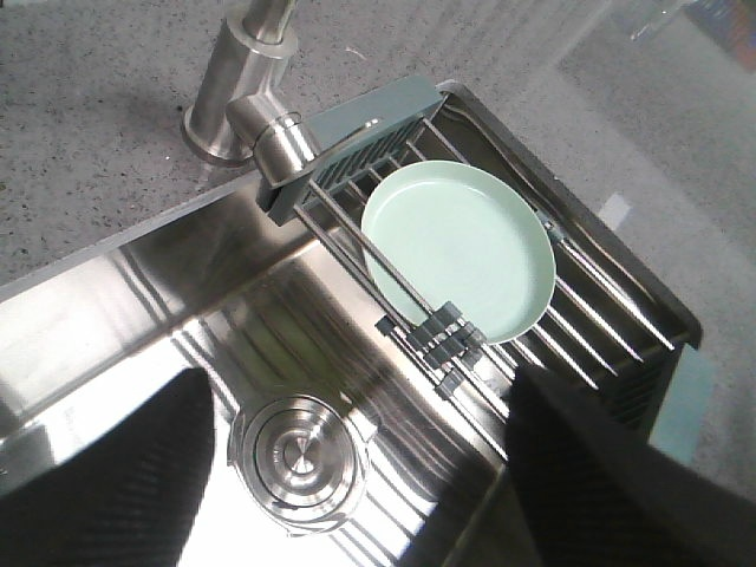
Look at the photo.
- Do you need to move left to be aligned with the plate at pixel (461, 253)? (yes/no)
- no
- How far ahead of your fingertips is the plate at pixel (461, 253), counting only the way the gripper faces? A rough figure will do.
- About 41 cm along the axis.
